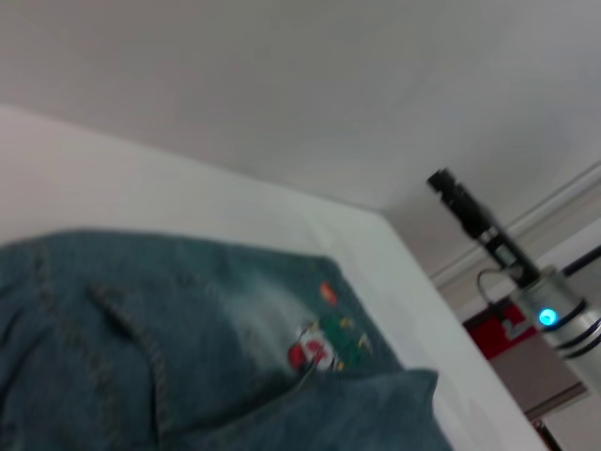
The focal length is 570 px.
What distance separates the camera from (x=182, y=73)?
476mm

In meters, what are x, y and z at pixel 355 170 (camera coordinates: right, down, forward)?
(0.083, -0.078, 0.772)

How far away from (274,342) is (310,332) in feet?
0.21

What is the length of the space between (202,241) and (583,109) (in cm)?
76.9

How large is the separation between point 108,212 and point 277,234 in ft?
0.78

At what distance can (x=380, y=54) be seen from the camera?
58.6 centimetres

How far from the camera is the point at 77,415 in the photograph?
28.5 centimetres

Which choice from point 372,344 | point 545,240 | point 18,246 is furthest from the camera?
point 545,240

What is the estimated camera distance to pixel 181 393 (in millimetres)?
353

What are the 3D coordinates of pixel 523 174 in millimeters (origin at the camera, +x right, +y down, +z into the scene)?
(430, -101, 1082)

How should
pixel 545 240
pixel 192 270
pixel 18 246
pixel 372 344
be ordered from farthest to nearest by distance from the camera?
pixel 545 240, pixel 372 344, pixel 192 270, pixel 18 246

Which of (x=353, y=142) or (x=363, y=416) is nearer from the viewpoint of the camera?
(x=363, y=416)

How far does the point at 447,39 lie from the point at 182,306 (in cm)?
42.2

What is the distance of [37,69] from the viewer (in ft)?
1.34

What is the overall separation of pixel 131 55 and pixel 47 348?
236 mm

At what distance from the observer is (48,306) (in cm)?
32.1

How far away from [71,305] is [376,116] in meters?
0.45

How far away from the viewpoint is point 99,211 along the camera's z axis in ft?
1.46

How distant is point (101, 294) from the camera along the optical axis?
0.36 m

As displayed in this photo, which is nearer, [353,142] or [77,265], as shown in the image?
[77,265]

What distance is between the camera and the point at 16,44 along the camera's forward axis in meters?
0.39

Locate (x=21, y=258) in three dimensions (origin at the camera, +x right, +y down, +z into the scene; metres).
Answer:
(-0.154, 0.017, 0.326)

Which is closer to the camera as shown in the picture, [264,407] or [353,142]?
[264,407]
